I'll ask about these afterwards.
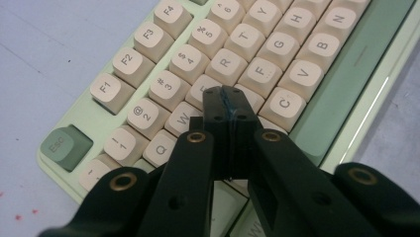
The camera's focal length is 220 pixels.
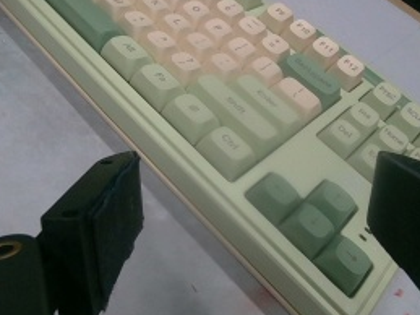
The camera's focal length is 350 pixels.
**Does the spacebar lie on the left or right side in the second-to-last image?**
Right.

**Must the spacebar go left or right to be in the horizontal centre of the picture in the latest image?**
Right.

